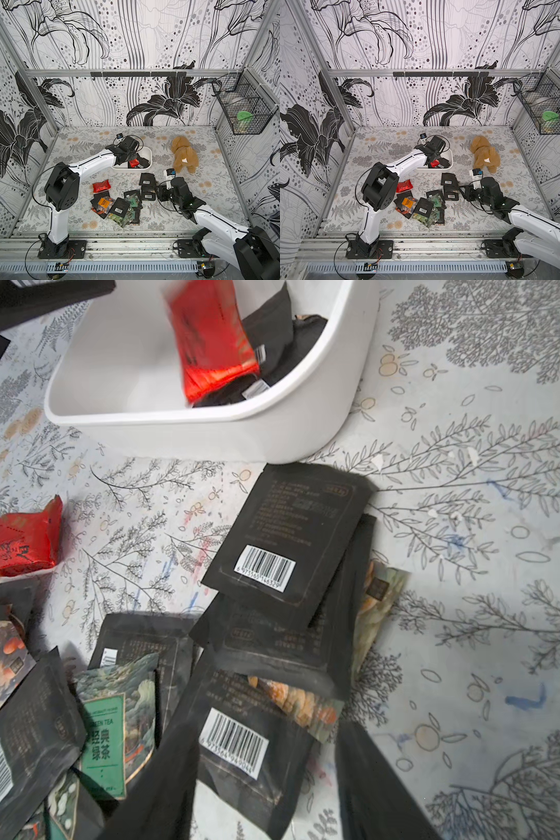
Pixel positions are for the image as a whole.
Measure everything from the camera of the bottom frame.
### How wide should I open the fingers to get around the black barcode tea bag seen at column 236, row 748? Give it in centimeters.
4.8 centimeters

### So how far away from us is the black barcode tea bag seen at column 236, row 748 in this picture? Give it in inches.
6.5 inches

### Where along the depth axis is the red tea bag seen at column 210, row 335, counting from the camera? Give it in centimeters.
26.4 centimeters

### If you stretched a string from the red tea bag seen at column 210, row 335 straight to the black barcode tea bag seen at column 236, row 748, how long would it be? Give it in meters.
0.259 meters

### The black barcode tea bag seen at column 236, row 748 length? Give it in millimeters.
74 millimeters

